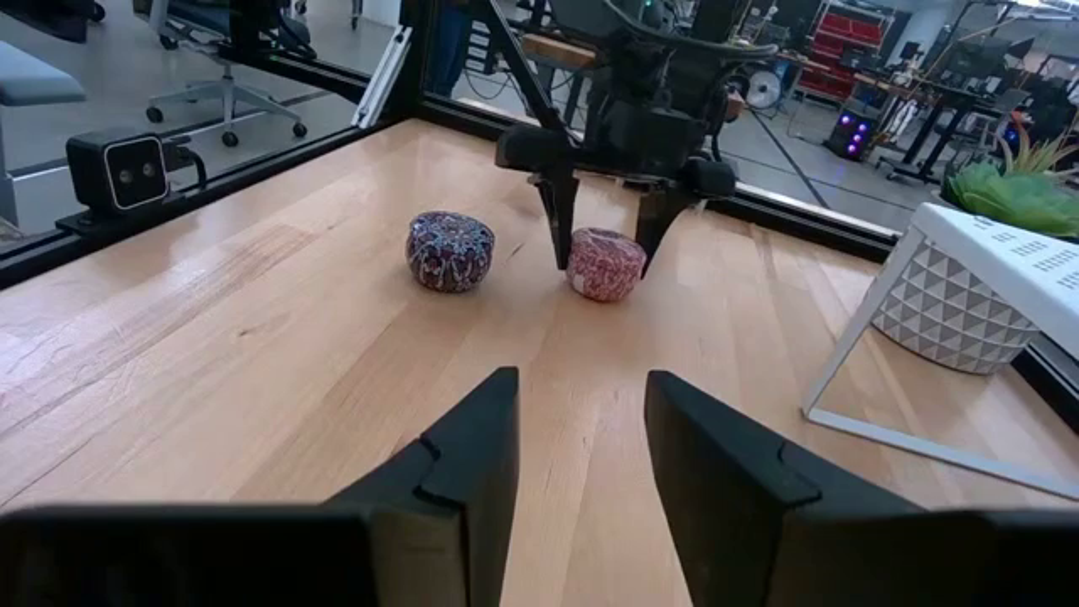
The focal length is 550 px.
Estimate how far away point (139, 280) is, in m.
0.324
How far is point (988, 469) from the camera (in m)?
0.364
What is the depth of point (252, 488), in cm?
22.8
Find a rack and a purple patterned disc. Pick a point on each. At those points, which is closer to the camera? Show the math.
Rack: pixel (848, 27), depth ≈ 389.6 cm
Purple patterned disc: pixel (450, 241), depth ≈ 37.1 cm
Compare the depths: 37.1 < 389.6
Closer to the camera: purple patterned disc
